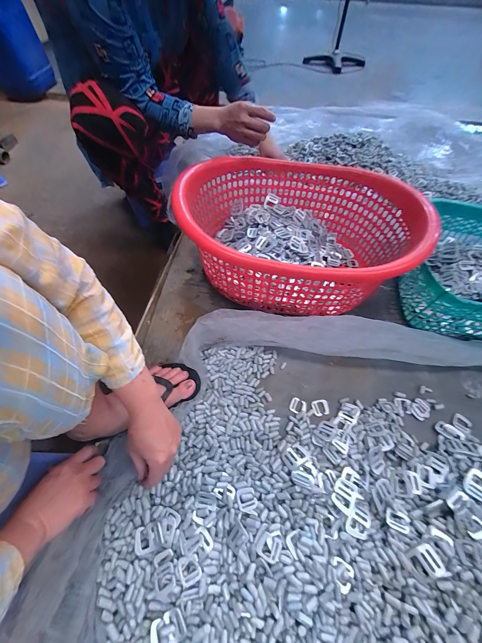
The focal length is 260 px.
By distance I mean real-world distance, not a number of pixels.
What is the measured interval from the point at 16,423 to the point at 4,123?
1914mm

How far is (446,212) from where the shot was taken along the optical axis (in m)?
0.646

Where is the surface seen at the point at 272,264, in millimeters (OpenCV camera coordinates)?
(55, -99, 447)

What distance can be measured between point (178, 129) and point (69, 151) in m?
1.187

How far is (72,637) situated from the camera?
316 millimetres

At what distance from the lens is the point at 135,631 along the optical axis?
340 mm

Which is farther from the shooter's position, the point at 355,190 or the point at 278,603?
the point at 355,190

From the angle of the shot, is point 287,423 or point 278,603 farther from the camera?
point 287,423

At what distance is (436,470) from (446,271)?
0.466 meters

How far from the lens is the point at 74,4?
1.553 feet

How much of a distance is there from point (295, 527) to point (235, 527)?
0.298ft

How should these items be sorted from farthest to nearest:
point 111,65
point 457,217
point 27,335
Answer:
point 457,217
point 111,65
point 27,335

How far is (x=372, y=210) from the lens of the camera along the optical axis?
0.657m

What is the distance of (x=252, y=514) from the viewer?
1.308ft

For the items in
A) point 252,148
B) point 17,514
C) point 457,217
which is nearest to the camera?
point 17,514

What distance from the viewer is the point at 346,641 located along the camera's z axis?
0.323 metres

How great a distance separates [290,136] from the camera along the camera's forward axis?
1157mm

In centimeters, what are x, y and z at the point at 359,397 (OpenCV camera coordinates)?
(24.3, 15.4, 52.6)

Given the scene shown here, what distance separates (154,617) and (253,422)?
0.284 m

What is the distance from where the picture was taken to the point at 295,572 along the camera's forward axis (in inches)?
13.79

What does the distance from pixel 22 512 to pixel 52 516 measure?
1.42 inches

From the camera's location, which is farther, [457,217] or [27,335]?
[457,217]

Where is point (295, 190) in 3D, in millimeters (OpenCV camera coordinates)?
(151, -362, 710)
